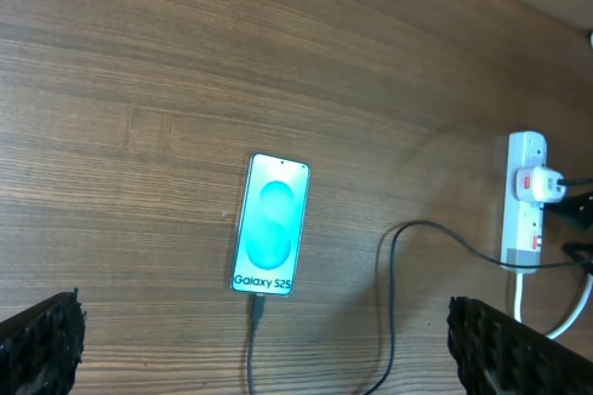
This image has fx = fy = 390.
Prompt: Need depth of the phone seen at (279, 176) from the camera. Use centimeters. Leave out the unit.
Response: 42.5

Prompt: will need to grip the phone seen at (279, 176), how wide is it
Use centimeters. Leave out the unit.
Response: 6.9

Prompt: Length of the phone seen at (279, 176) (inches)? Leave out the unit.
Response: 5.6

